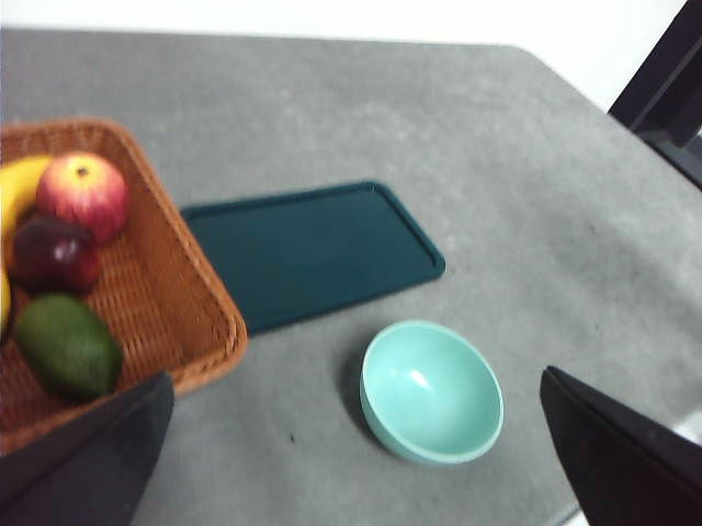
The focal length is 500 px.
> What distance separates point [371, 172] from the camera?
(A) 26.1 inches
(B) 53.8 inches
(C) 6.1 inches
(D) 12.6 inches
A
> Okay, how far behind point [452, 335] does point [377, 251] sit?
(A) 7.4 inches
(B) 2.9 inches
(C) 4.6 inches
C
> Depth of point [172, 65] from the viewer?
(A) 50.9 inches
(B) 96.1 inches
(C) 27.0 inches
C
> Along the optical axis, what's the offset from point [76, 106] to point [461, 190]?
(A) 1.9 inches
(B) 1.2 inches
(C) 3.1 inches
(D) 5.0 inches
D
